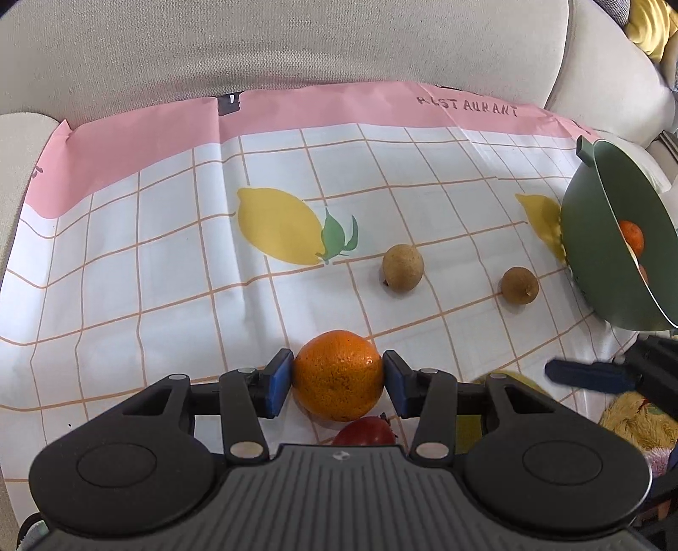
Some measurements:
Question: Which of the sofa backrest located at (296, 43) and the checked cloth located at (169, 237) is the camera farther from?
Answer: the sofa backrest

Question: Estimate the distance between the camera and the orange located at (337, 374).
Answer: 4.9 inches

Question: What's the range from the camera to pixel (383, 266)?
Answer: 7.4 inches

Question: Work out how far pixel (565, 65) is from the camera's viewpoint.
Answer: 13.9 inches

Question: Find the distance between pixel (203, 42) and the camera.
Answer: 8.7 inches

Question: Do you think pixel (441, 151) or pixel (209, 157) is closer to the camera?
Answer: pixel (209, 157)

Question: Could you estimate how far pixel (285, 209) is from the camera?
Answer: 7.8 inches

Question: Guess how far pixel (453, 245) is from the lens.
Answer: 8.4 inches

